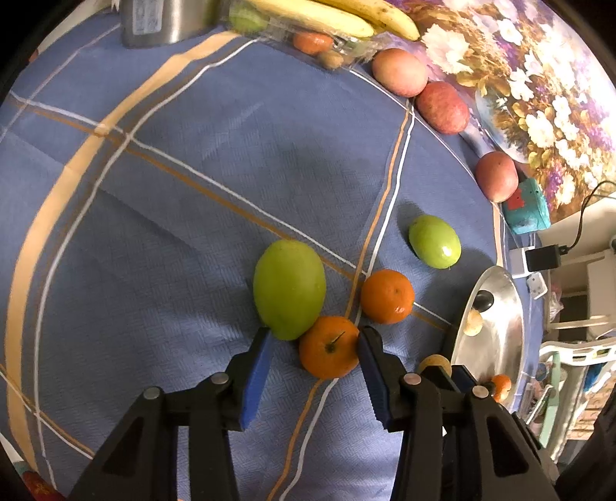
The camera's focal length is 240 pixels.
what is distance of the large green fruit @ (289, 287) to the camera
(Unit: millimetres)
109 mm
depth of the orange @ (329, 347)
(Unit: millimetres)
115 mm
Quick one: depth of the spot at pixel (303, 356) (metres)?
0.123 m
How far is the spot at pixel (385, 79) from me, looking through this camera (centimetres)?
20.2 cm
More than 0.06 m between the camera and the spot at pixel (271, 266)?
Yes
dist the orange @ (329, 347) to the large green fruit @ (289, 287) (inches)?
1.5 in
